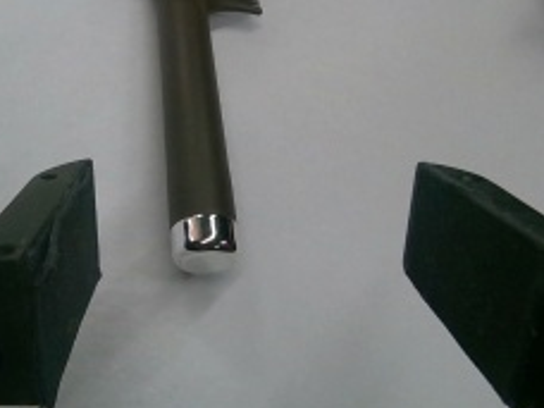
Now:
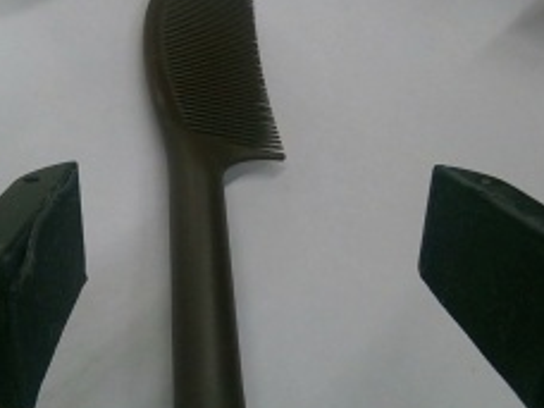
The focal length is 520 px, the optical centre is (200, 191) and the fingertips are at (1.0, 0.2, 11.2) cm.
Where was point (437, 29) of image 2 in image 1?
out of view
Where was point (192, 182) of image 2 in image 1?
[181, 15]
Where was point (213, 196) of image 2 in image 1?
[200, 31]
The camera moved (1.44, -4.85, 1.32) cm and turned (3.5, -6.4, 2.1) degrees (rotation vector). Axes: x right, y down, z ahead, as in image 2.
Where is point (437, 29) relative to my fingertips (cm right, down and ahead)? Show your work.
In image 1: out of view, so can't triangulate
Depth ~ 28.2 cm
Right of the camera = (x - centre x) * depth / focal length = (437 - 200) * 28.2 / 520 = 12.9 cm
Down from the camera = (y - centre y) * depth / focal length = (29 - 191) * 28.2 / 520 = -8.8 cm
Offset = (right, down, depth) - fingertips = (12.9, -8.8, 28.2) - (1.0, 0.2, 11.2) = (11.9, -9.0, 17.0) cm
Between the fingers? no
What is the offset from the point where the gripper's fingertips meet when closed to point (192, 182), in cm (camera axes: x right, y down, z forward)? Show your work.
In image 1: (181, 15)
Lens distortion: small
Corrected for the turn = (181, 15) rotated by (-3.5, 6.4, -2.1) degrees = (233, 49)
Parallax in y = 49 - 182 = -133 px
Pixels from centre = 49 - 191 = -142 px
Depth = (focal length * move down - pixels from centre * move ahead) / parallax = (520 * (-4.85) - (-142) * 1.32) / (-133) = (-2522 - (-187.44)) / (-133) = -2334.56 / (-133) = 17.6 cm
Right of the camera = (x - centre x) * depth / focal length = (192 - 200) * 17.6 / 520 = -0.3 cm
Down from the camera = (y - centre y) * depth / focal length = (182 - 191) * 17.6 / 520 = -0.3 cm
Offset = (right, down, depth) - fingertips = (-0.3, -0.3, 17.6) - (1.0, 0.2, 11.2) = (-1.3, -0.5, 6.4) cm
Between the fingers? no
